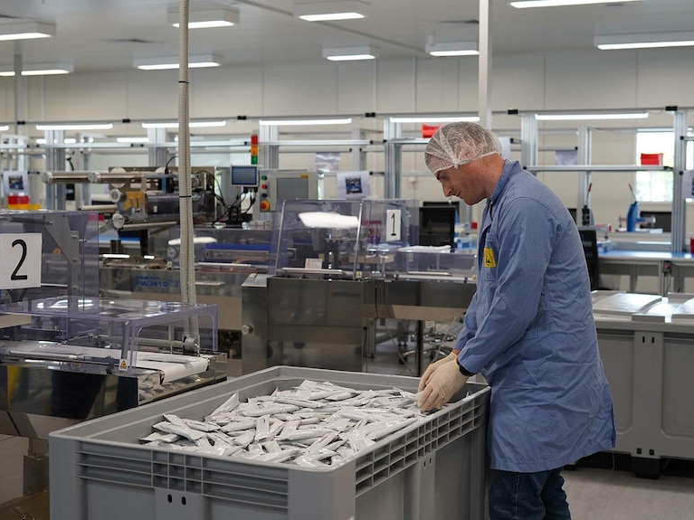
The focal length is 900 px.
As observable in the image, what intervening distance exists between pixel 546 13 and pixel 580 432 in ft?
22.0

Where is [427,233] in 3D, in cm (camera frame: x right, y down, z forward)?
(69, -22, 766)

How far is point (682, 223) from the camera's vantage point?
7.44 metres

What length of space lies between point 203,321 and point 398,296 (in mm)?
2603

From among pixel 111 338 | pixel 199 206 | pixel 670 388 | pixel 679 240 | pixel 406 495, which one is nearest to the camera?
pixel 406 495

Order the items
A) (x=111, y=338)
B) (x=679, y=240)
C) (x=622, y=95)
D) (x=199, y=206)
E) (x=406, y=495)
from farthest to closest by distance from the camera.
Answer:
(x=622, y=95)
(x=679, y=240)
(x=199, y=206)
(x=111, y=338)
(x=406, y=495)

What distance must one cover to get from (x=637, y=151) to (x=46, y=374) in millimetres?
9354

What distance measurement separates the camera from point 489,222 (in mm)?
2392

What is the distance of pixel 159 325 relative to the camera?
261 cm

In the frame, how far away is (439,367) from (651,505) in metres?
2.07

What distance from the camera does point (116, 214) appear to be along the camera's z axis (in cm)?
535

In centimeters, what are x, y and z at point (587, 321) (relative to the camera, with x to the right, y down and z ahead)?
(63, 16, 234)

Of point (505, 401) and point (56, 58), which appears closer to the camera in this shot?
point (505, 401)

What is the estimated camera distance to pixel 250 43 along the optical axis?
1036 cm

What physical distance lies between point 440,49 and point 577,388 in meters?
7.63

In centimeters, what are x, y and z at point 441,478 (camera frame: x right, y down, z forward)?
(23, 53, 216)

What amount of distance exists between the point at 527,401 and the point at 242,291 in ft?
10.8

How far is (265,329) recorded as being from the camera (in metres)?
5.33

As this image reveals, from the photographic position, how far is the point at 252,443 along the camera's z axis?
2.02 meters

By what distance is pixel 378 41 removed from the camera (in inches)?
394

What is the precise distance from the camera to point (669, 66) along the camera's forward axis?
9.99 metres

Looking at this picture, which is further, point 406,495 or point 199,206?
point 199,206

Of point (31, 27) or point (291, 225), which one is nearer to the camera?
point (291, 225)
